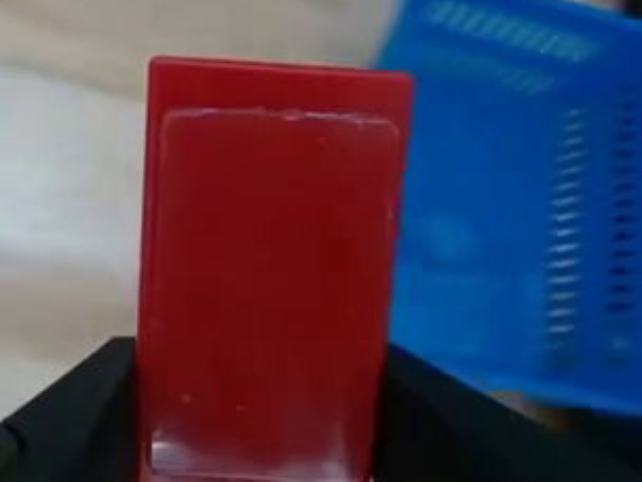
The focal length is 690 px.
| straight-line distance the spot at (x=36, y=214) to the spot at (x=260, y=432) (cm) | 20 |
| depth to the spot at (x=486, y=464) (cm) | 7 |
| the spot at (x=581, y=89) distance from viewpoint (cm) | 33 |
